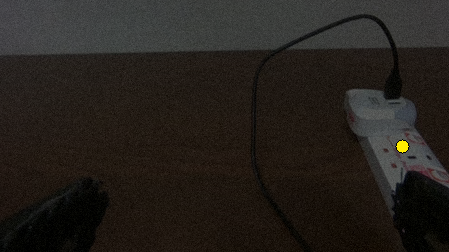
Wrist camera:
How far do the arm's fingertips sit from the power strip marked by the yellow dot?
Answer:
267 mm.
